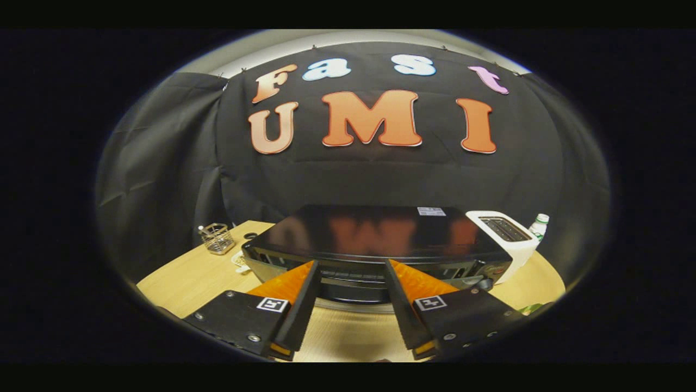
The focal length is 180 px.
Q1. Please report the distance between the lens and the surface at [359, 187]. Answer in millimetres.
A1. Around 741 mm.

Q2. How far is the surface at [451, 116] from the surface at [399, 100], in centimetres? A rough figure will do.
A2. Around 23 cm.

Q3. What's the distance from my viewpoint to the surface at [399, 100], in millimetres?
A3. Around 579 mm.

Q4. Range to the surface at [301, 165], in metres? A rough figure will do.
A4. Around 0.77 m.

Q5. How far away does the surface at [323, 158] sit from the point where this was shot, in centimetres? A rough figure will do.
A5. Around 74 cm.

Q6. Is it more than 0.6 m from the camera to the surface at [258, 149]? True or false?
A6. True.

